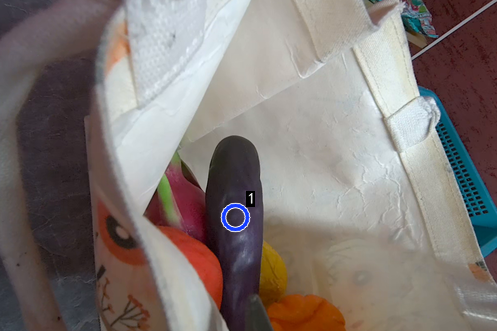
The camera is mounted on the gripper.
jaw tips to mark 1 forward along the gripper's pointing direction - 0.114 meters
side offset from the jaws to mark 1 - right 0.008 meters
